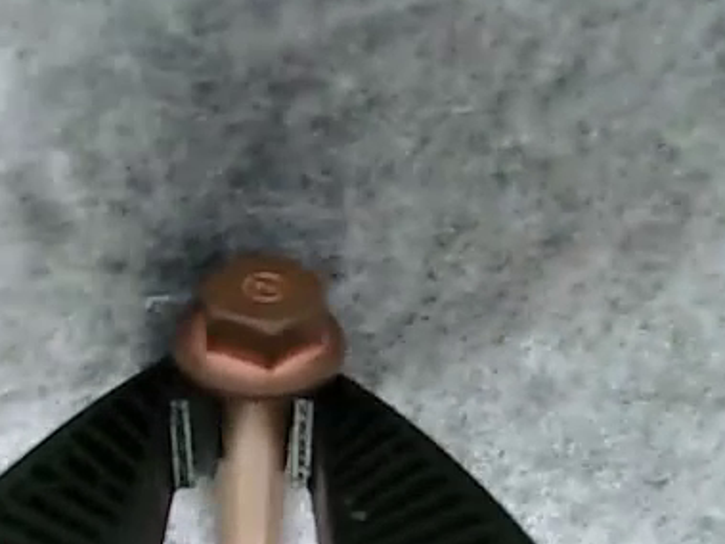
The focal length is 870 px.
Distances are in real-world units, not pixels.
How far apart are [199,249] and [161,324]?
12 mm

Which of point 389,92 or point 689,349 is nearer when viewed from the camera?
point 389,92

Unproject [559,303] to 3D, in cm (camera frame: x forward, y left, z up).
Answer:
(12.0, -2.6, -0.4)

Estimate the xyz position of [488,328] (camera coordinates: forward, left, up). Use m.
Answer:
(0.120, -0.017, -0.007)

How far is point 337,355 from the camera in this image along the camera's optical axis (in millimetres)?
109

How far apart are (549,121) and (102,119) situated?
0.174 feet

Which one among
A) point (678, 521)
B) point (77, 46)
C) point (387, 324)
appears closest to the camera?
point (77, 46)

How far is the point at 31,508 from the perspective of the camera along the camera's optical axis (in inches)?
3.68

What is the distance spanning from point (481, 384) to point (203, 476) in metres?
0.04

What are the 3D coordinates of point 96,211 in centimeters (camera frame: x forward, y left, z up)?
(10.3, 3.2, 0.7)

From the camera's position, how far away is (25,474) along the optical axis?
0.321 feet

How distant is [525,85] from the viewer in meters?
0.10

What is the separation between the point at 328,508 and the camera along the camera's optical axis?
3.99 inches

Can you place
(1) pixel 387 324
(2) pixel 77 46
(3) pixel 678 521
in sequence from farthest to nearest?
(3) pixel 678 521 > (1) pixel 387 324 > (2) pixel 77 46

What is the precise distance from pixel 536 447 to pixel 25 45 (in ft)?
0.29

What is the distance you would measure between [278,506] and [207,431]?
0.01 m

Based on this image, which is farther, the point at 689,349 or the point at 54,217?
the point at 689,349

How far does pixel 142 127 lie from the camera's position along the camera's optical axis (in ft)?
0.32

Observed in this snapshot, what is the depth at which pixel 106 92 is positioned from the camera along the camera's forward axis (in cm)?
9.6

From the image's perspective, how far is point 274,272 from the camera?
10.7 centimetres

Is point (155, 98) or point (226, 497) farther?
point (226, 497)

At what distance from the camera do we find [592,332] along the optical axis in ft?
0.40
